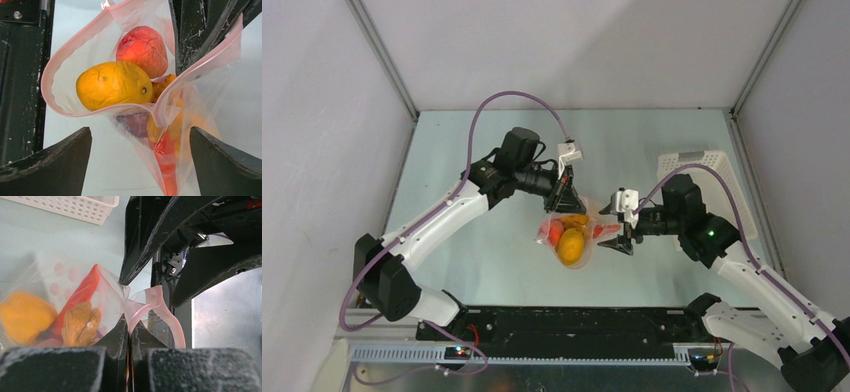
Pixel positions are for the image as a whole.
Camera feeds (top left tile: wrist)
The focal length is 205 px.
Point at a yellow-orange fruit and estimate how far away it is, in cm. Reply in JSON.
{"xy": [112, 85], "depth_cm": 17.5}
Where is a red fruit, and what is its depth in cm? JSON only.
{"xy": [142, 49], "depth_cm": 20.2}
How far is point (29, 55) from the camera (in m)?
0.376
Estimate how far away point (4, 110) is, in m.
0.336
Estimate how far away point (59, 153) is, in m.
0.093
